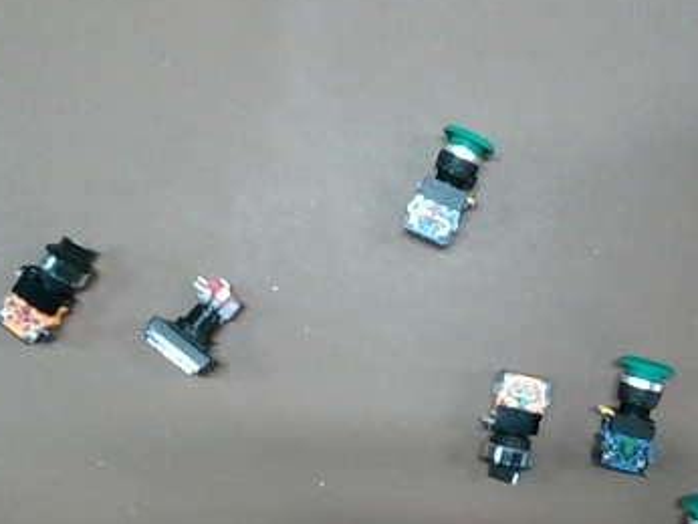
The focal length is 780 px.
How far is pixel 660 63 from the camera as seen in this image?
0.553 metres

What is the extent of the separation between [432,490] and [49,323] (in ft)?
0.971

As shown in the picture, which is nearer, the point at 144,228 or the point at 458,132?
the point at 458,132

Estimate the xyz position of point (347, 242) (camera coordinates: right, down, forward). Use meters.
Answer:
(0.000, -0.013, 0.564)

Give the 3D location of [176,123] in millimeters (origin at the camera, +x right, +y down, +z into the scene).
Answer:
(-123, -97, 580)

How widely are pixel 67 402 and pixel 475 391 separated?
0.297 metres

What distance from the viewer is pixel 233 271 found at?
0.570 m

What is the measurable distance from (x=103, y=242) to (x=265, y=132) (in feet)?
0.465

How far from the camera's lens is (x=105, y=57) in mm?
587

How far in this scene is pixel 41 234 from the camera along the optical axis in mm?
584

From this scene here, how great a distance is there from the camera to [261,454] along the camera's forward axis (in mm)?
560

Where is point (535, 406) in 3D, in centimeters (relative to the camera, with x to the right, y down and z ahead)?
(12.8, 9.9, 52.3)

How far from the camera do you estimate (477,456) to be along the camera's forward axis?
547 millimetres

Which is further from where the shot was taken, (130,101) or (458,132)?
(130,101)

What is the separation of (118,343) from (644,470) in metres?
0.385

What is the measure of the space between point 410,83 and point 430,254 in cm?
12.2

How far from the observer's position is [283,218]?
0.569m

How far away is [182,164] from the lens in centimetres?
57.8

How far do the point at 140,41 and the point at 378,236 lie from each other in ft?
0.725

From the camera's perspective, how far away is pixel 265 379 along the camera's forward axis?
1.848ft
